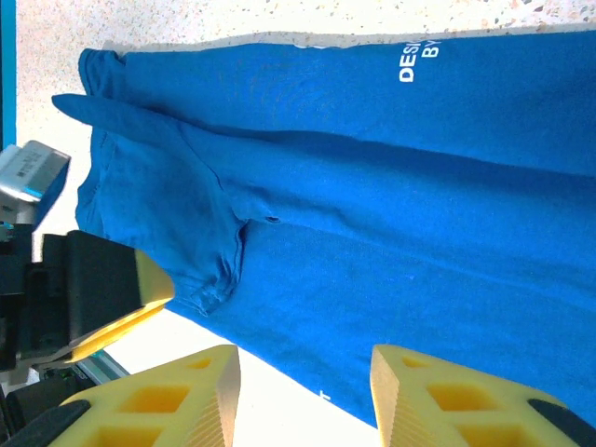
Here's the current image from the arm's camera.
Query: Depth of the surface at (x=72, y=250) from the viewer? Use cm.
Result: about 19 centimetres
Query: Checking: how far is the surface at (x=331, y=287) from my camera right now? Use cm.
Result: about 22 centimetres
Query: Relative to the camera, is the surface at (x=498, y=186) nearer than the surface at (x=408, y=321)? (yes/no)
Result: yes
Query: Could you estimate how far the surface at (x=444, y=220) is from the camera? Use cm.
Result: about 18 centimetres
Query: hey which is further back, the surface at (x=434, y=201) or the surface at (x=158, y=407)
Result: the surface at (x=434, y=201)
